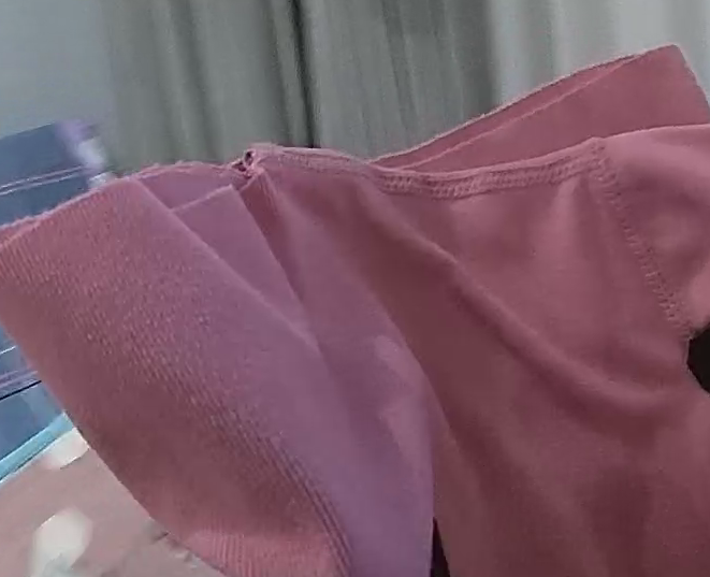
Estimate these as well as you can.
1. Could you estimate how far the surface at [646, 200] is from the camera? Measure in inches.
About 6.3 in
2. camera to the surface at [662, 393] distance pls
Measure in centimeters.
About 15.8 cm
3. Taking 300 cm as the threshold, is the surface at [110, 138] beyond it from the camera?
Nope
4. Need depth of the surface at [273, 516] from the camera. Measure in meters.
About 0.083 m
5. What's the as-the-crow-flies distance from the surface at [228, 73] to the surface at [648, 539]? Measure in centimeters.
About 128.1 cm
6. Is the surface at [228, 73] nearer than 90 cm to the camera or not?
Nope
